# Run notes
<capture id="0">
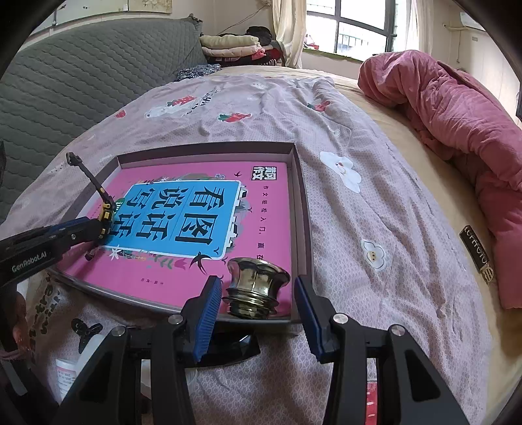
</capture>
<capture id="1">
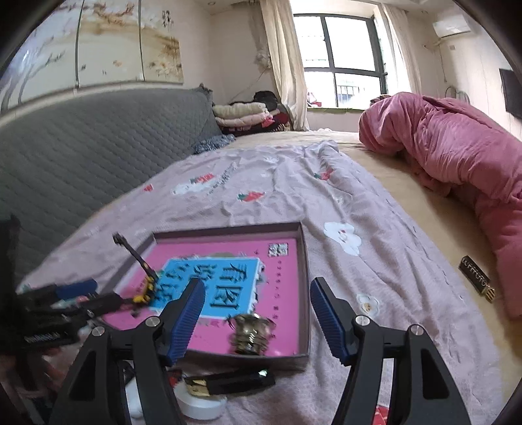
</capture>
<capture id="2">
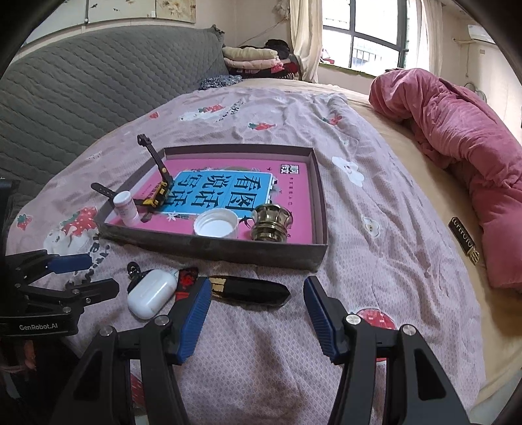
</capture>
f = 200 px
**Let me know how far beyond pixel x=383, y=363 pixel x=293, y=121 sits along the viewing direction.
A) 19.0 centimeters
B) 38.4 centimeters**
B

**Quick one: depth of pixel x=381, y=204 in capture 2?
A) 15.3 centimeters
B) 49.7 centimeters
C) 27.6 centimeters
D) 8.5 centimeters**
C

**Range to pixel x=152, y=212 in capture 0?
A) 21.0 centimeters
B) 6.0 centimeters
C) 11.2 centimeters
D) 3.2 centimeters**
A

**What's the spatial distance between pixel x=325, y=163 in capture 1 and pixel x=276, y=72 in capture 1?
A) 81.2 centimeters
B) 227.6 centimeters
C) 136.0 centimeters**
B

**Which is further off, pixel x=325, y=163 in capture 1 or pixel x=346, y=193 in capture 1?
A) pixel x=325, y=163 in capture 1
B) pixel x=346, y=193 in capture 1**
A

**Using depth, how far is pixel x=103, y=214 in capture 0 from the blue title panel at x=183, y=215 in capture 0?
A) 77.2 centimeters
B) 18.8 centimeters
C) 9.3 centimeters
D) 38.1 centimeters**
C

